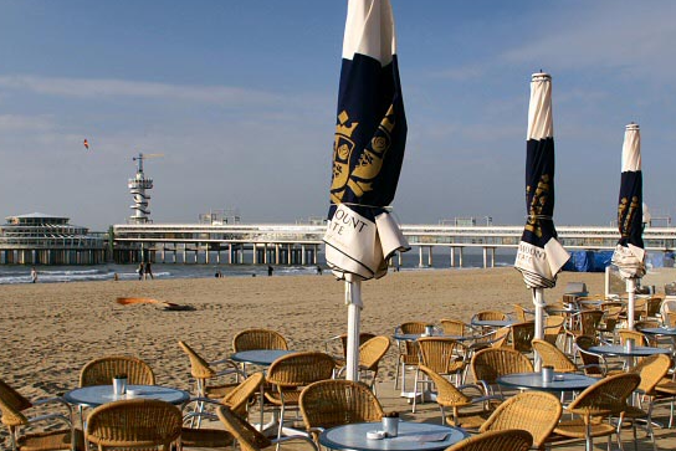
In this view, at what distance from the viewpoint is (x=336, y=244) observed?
480cm

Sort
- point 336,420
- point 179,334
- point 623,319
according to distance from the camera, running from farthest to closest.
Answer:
point 179,334 > point 623,319 > point 336,420

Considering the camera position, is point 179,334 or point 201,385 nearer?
point 201,385

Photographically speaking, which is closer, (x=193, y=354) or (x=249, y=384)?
(x=249, y=384)

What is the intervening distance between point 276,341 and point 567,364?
2.71 metres

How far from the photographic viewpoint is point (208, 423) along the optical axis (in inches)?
270

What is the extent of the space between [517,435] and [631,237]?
280 inches

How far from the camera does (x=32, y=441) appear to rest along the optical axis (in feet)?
15.0

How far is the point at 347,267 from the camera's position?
4.72 metres

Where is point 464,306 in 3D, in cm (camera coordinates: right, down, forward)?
(378, 244, 2270)

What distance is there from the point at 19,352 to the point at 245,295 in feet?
55.9

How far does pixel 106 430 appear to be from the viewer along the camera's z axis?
406 centimetres

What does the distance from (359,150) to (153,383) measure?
2.42 meters

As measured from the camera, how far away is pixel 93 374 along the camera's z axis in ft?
18.1

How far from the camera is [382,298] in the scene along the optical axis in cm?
2643

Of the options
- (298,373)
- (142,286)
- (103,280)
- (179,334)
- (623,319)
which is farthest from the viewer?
(103,280)

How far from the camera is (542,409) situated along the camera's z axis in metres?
4.26

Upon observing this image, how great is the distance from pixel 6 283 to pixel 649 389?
37695 mm

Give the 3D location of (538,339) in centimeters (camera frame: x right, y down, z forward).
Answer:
(188, 108, 709)

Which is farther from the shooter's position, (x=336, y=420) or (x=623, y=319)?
(x=623, y=319)

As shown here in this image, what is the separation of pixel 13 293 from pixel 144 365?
25.8m

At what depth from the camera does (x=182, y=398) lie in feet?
16.0

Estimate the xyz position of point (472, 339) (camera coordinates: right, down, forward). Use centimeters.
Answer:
(141, 120, 787)
